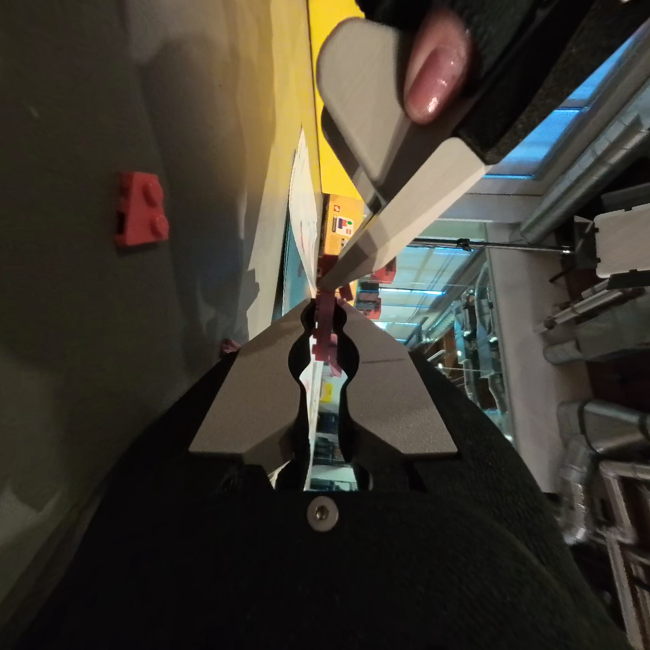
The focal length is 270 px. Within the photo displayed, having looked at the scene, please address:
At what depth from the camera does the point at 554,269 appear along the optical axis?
3114 millimetres

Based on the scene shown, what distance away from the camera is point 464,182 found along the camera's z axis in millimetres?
80

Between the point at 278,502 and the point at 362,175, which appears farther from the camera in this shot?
the point at 362,175

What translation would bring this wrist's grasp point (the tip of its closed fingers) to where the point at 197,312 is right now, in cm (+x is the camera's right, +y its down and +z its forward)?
(-4.7, 0.9, -5.2)

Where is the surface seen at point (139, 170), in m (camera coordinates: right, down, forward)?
(-0.047, -0.039, 0.070)

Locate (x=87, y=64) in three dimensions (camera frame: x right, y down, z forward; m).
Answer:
(-0.048, -0.052, 0.055)

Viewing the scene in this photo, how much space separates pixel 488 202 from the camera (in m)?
3.341

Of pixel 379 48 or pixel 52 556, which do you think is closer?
pixel 52 556

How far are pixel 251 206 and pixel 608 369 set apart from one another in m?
3.825

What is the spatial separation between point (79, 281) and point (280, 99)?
0.610 feet

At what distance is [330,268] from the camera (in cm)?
11.3

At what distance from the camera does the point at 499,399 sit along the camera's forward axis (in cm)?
344.8

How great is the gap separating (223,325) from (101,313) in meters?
0.061

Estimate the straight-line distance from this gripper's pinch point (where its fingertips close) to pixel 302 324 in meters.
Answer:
0.046

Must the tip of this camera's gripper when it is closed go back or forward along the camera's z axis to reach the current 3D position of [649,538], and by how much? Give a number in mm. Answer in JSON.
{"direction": "forward", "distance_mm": 1891}

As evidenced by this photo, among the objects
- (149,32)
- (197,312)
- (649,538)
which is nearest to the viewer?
(149,32)

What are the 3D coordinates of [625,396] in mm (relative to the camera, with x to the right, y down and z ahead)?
(2833, 675, 2571)

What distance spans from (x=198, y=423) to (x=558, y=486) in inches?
132.85

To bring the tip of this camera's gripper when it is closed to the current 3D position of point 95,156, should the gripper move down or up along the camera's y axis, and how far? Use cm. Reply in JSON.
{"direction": "up", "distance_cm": 2.2}

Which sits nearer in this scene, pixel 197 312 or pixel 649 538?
pixel 197 312

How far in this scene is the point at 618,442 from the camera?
2060mm

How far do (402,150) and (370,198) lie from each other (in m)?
0.036

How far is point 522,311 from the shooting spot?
298.8cm

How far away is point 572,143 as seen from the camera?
2.726 meters

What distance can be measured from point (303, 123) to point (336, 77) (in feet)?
0.671

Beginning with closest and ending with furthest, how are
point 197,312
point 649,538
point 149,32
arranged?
point 149,32 → point 197,312 → point 649,538

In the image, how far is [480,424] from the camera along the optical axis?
2.79 inches
